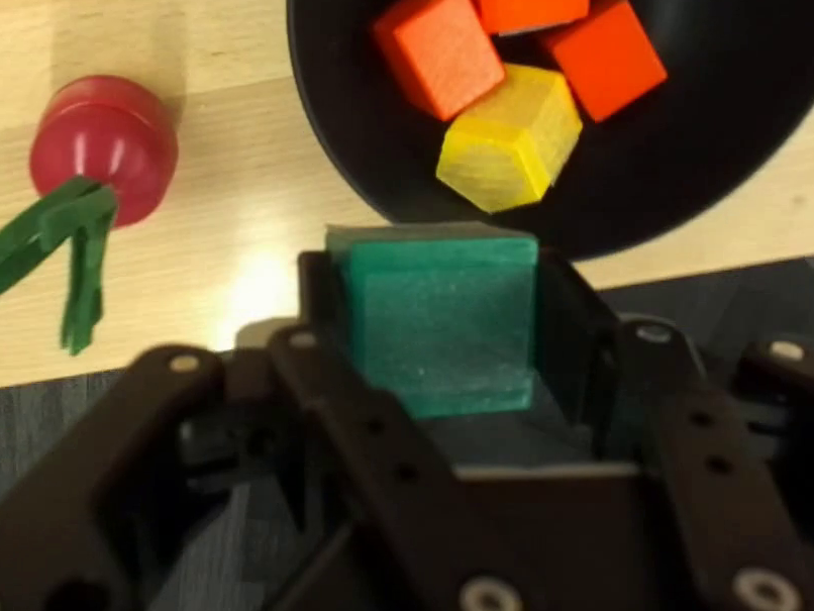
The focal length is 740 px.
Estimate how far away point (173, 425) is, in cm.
10.6
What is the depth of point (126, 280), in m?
0.337
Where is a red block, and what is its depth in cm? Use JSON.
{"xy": [429, 34], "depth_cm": 24.2}
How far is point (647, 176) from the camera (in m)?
0.268
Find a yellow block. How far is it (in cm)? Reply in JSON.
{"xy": [510, 138], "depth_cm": 23.9}
